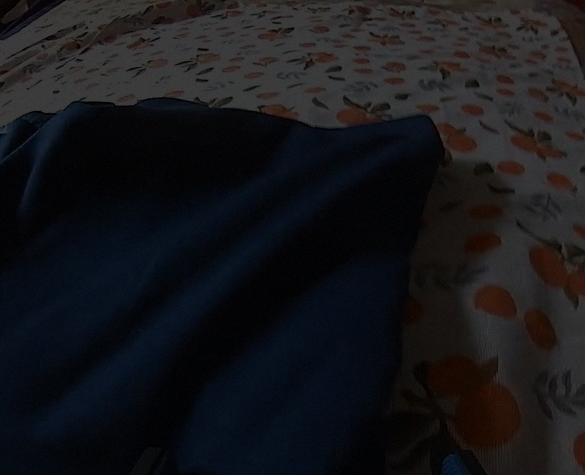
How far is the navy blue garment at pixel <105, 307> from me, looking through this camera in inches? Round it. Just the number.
6
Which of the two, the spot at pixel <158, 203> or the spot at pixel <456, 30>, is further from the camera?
spot at pixel <456, 30>
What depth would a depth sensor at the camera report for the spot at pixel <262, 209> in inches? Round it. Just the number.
7
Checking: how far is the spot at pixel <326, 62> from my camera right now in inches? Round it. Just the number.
17
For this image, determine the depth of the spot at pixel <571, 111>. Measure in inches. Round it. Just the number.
14
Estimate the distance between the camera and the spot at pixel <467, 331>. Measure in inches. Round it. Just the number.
6
